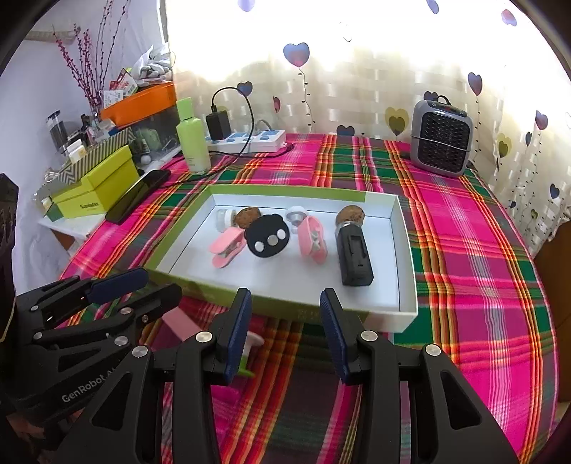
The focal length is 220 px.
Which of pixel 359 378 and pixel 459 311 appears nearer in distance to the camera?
pixel 359 378

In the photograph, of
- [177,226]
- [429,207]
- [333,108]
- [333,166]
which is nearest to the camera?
[177,226]

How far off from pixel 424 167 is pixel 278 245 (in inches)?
12.32

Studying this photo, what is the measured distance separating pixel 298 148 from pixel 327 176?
136 millimetres

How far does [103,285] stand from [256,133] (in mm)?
437

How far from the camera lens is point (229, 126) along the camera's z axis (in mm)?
465

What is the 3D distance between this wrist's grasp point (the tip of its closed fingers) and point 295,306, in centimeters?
2.5

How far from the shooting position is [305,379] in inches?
5.39

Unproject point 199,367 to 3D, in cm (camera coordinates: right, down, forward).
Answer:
(-2.8, 4.2, 6.0)

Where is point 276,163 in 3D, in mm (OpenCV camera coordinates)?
(-13, -137, 378)

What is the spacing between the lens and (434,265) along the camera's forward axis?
189 mm

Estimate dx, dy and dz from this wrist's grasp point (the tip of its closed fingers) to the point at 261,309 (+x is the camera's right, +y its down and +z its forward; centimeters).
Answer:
(-1.8, 1.9, 3.9)

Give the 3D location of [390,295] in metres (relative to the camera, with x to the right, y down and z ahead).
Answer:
(0.095, 0.050, 0.175)

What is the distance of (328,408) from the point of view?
0.387 ft

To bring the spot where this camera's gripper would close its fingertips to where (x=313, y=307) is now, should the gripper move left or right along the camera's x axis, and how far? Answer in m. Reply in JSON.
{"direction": "right", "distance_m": 0.020}

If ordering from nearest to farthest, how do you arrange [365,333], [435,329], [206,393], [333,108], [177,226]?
[206,393]
[365,333]
[435,329]
[177,226]
[333,108]

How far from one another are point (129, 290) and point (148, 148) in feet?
1.778

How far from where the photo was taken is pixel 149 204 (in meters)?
0.335

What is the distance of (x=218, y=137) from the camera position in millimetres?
456

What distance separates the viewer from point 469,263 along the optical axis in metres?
0.182

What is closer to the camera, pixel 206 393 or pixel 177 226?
pixel 206 393

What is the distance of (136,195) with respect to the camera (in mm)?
350

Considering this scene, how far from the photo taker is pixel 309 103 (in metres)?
0.462

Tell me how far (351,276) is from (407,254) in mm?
54

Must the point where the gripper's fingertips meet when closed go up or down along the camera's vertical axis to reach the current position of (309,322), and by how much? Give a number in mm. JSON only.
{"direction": "down", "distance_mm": 29}

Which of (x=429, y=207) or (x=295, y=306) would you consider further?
(x=429, y=207)

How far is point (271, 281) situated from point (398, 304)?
4.69 inches
